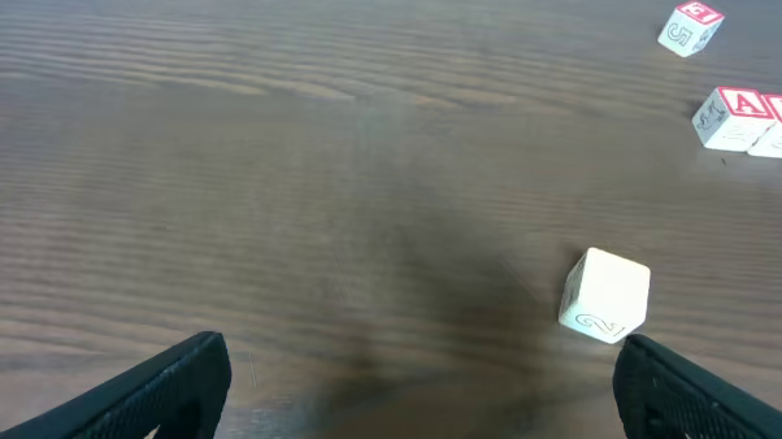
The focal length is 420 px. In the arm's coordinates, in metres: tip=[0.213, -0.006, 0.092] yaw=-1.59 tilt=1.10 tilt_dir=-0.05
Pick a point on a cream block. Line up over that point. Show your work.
Cream block: pixel (607, 295)
Going straight down, the gripper lands at: (398, 429)
Gap right in the image ≈ 0.089 m
Gap up in the image ≈ 0.050 m
Image right, in the arm's axes = (cos(yaw), sin(yaw)) = (cos(-1.59), sin(-1.59)) = (-0.019, -1.000)
Image up, in the arm's axes = (-sin(yaw), cos(yaw)) = (1.000, -0.019)
Move = gap right * image right + gap up * image up = 0.089 * (-0.019, -1.000) + 0.050 * (1.000, -0.019) = (0.048, -0.090) m
Target = tip + move = (0.213, -0.006) + (0.048, -0.090) = (0.261, -0.096) m
Distance to move = sqrt(0.048^2 + (-0.090)^2) = 0.102 m
Lined up to begin with (within 0.02 m)? 0.102 >= 0.02, so no
